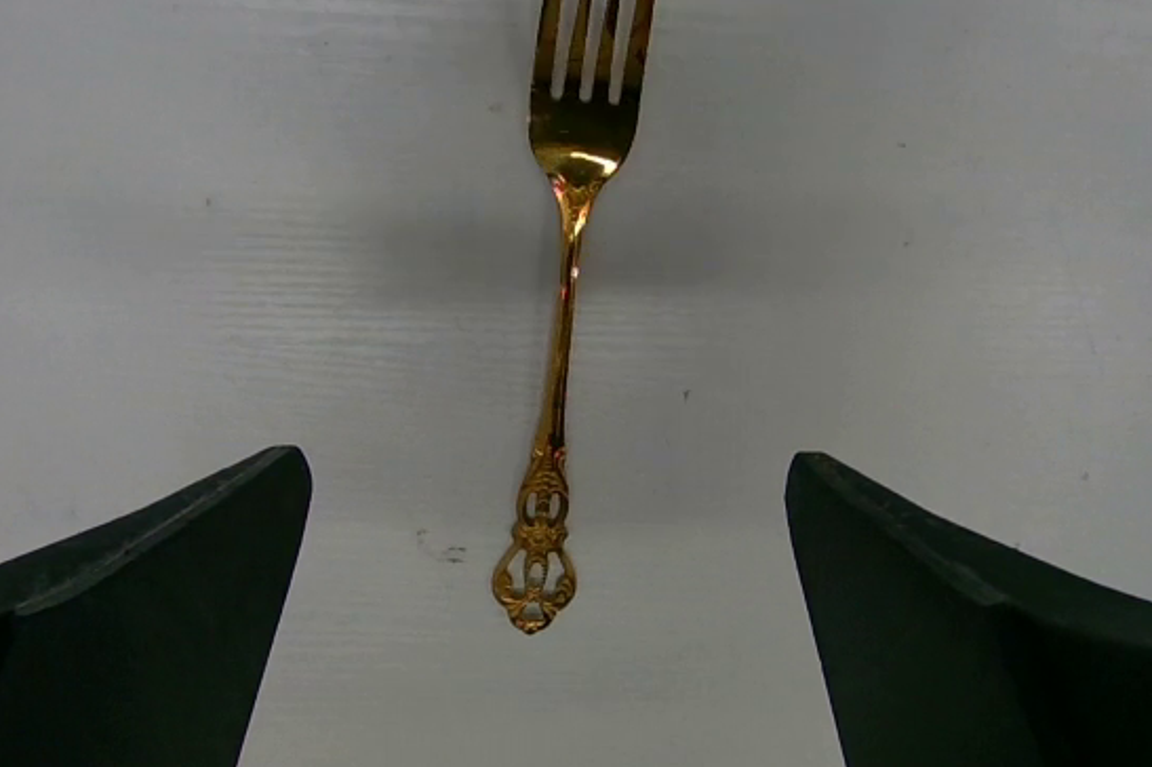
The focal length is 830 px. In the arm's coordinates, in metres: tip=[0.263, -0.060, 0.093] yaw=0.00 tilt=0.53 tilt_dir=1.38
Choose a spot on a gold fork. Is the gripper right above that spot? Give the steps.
Gold fork: at (578, 138)
Where the gripper would land: (526, 332)
Offset right in the image ≈ 0.014 m
Offset up in the image ≈ 0.051 m
Image right, in the arm's axes = (cos(yaw), sin(yaw)) = (cos(0.00), sin(0.00)) = (1.000, 0.000)
Image up, in the arm's axes = (-sin(yaw), cos(yaw)) = (0.000, 1.000)
Move = offset right × image right + offset up × image up = 0.014 × (1.000, 0.000) + 0.051 × (0.000, 1.000) = (0.014, 0.051) m
Target = tip + move = (0.263, -0.060) + (0.014, 0.051) = (0.277, -0.009) m
Distance to move = √(0.014² + 0.051²) = 0.053 m
Lined up (within 0.02 m)? 0.053 ≥ 0.02, so no
